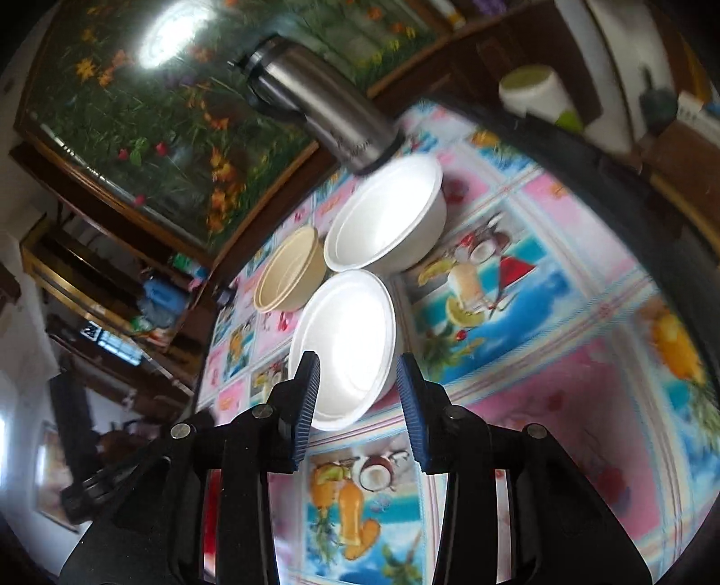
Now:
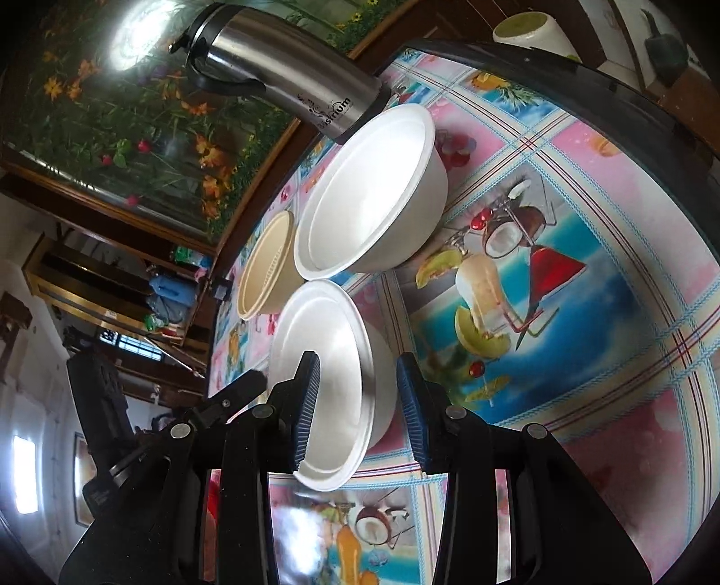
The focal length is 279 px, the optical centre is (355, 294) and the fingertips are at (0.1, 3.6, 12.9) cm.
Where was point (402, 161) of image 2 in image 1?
[414, 195]
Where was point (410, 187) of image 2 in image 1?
[421, 214]
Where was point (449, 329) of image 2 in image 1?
[442, 311]
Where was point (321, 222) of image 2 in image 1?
[345, 233]
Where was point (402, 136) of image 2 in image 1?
[415, 177]
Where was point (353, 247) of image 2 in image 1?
[370, 254]
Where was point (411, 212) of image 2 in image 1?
[419, 231]
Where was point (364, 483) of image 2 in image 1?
[369, 436]
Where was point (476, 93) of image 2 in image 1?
[474, 148]
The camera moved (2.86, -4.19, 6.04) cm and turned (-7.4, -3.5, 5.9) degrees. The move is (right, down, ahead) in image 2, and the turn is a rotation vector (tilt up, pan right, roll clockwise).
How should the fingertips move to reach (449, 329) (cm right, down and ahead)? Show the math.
In image 1: (442, 311)
Lens distortion: small
With the camera's turn undone = (442, 311) rotated by (7.4, 3.5, -5.9) degrees = (461, 265)
Disparity in y = 265 − 329 = -64 px
Pixels from centre = 265 − 294 = -29 px
Depth = (focal length × move down − pixels from centre × move ahead) ÷ disparity = (279 × (-4.19) − (-29) × 6.04) ÷ (-64) = (-1169.01 − (-175.16)) ÷ (-64) = -993.85 ÷ (-64) = 15.5 cm
Right of the camera ≈ 5.5 cm
Down from the camera ≈ 2.1 cm
Offset = (right, down, depth) − fingertips = (5.5, 2.1, 15.5) − (0.1, 3.6, 12.9) = (5.4, -1.5, 2.6) cm
Between the fingers? no
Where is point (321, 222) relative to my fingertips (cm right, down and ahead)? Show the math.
In image 1: (345, 233)
Lens distortion: small
With the camera's turn undone = (345, 233) rotated by (7.4, 3.5, -5.9) degrees = (354, 195)
Disparity in x = 354 − 321 = 33 px
Pixels from centre = 354 − 355 = -1 px
Depth = (focal length × move right − pixels from centre × move ahead) ÷ disparity = (279 × 2.86 − (-1) × 6.04) ÷ 33 = (797.94 − (-6.04)) ÷ 33 = 803.98 ÷ 33 = 24.4 cm
Right of the camera ≈ -3.1 cm
Down from the camera ≈ -6.5 cm
Offset = (right, down, depth) − fingertips = (-3.1, -6.5, 24.4) − (0.1, 3.6, 12.9) = (-3.2, -10.1, 11.5) cm
Between the fingers? no
